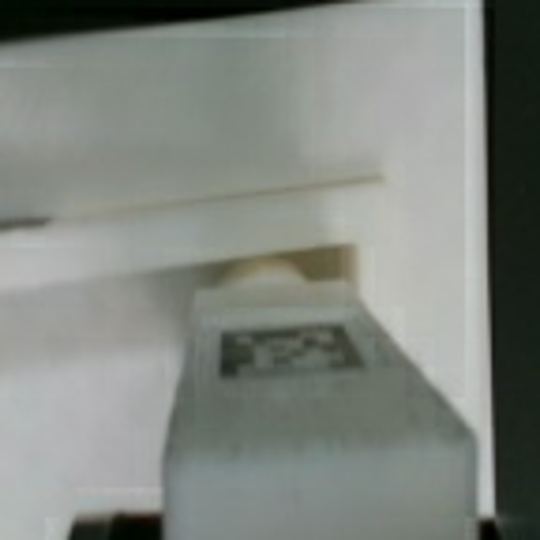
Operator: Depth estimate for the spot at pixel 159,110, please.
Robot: Somewhere near 118 mm.
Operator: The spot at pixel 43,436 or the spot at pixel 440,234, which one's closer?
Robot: The spot at pixel 440,234, it seems.
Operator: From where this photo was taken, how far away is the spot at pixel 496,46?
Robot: It's roughly 143 mm from the lens.
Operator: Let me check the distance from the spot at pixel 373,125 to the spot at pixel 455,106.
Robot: Approximately 16 mm.
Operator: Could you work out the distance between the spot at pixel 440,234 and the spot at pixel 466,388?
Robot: That's roughly 19 mm.
